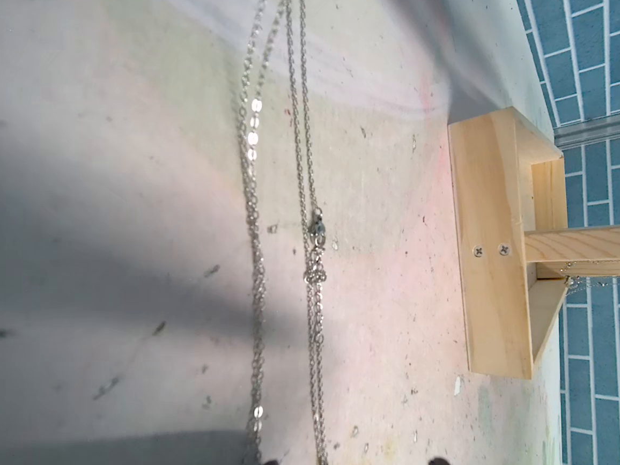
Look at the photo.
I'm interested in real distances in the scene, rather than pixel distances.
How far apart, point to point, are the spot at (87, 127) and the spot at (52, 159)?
0.9 cm

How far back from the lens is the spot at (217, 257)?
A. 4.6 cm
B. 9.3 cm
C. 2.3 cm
B.

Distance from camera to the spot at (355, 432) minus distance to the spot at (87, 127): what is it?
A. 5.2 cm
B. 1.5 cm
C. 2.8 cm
A.

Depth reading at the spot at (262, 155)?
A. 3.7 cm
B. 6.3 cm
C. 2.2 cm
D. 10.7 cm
D.

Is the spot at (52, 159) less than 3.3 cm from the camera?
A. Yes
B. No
B.

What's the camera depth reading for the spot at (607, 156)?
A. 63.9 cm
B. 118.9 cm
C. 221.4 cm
A.

